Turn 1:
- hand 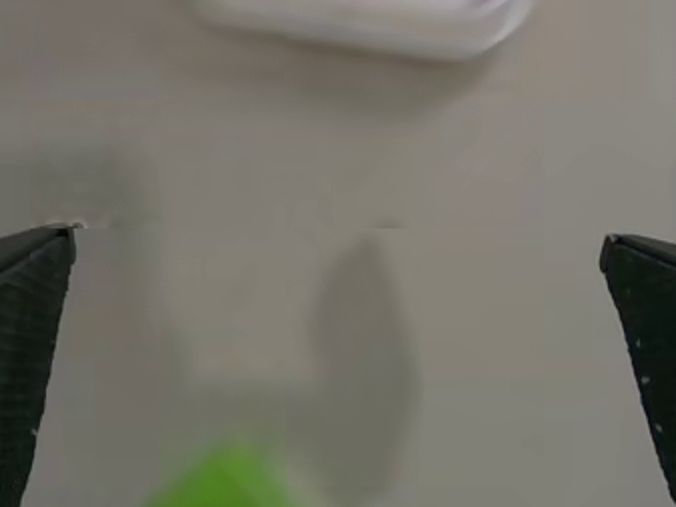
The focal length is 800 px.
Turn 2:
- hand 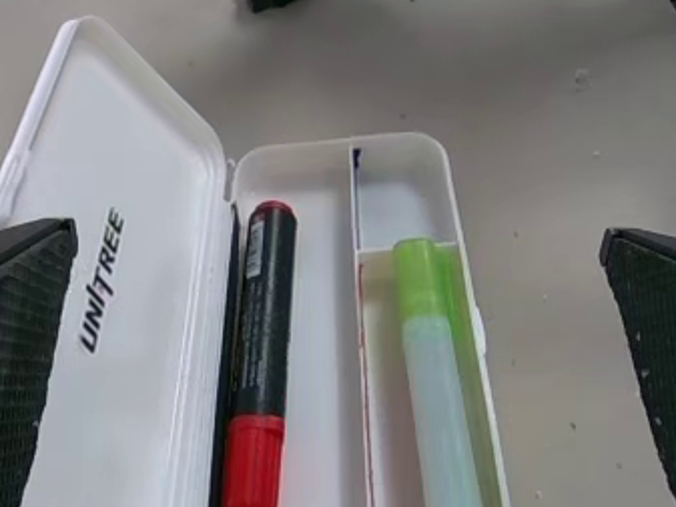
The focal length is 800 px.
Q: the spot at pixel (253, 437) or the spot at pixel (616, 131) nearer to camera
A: spot at pixel (253, 437)
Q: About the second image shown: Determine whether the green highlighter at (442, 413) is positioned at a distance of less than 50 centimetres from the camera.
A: Yes.
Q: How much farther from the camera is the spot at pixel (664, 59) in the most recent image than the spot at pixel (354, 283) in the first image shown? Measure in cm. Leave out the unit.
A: 17.8
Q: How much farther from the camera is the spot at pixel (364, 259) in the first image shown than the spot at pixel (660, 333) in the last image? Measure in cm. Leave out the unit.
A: 8.5
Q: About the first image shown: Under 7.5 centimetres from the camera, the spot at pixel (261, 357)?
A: No.
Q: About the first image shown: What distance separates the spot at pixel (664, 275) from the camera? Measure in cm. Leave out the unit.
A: 9.0
